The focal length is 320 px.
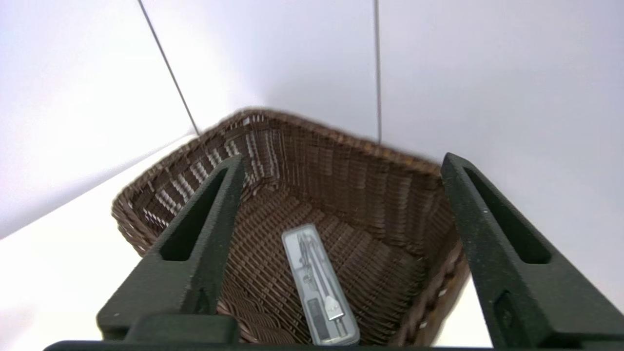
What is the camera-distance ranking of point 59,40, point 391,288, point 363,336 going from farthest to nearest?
1. point 59,40
2. point 391,288
3. point 363,336

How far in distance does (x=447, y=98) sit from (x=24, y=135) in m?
0.53

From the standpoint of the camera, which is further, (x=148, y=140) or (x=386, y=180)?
(x=148, y=140)

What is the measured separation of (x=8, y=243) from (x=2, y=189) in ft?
0.24

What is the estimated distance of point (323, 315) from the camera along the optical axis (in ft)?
0.84

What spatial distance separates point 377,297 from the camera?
28.8 cm

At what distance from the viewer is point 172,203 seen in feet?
1.12

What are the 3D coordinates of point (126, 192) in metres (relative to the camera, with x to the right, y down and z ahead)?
(-0.182, 0.014, 0.303)

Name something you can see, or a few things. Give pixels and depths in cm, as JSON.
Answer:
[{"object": "case", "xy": [320, 287], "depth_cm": 27.8}, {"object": "dark brown basket", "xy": [341, 170], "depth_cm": 33.0}]

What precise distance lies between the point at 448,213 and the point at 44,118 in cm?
52.5

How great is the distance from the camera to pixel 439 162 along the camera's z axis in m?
0.27

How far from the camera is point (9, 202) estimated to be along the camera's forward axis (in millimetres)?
444

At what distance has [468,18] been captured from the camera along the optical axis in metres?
0.19

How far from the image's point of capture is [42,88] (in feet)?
1.37

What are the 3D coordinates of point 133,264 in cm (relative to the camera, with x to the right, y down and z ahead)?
(-21.1, 10.2, 36.7)

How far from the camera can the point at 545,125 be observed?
0.20 metres

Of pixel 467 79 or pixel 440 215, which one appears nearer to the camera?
pixel 467 79
